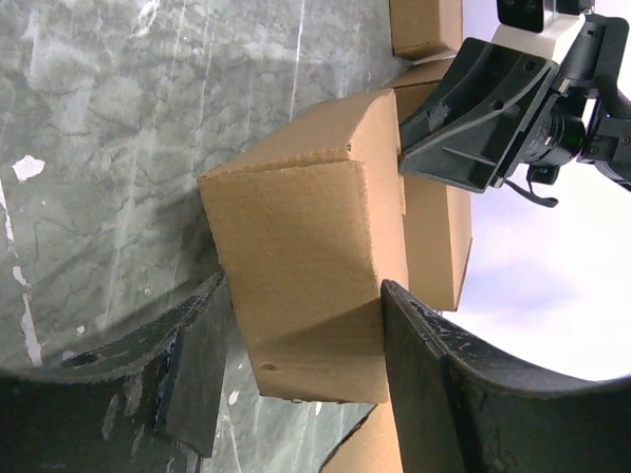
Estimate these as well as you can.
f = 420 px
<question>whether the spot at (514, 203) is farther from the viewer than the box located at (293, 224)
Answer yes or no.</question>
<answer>yes</answer>
